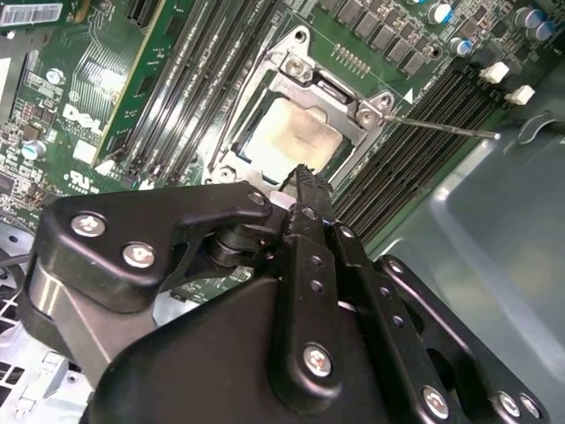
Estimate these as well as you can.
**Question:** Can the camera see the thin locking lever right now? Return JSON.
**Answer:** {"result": true}

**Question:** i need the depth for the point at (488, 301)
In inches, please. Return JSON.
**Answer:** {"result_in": 6.1}

